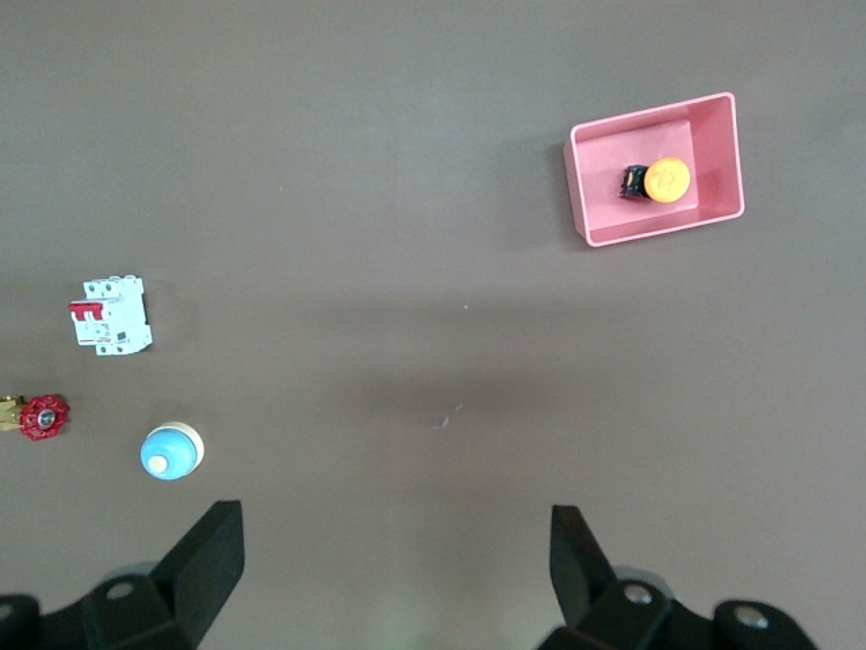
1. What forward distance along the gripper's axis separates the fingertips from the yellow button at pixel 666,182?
12.2 inches from the fingertips.
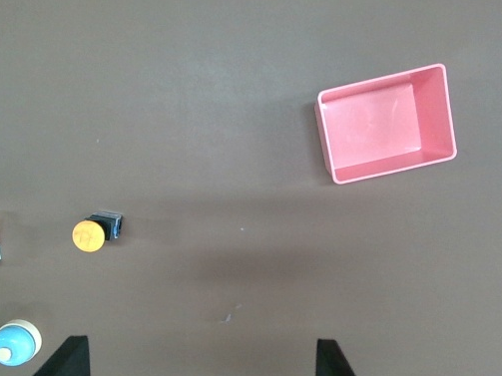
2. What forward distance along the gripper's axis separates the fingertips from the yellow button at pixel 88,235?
11.9 inches from the fingertips.
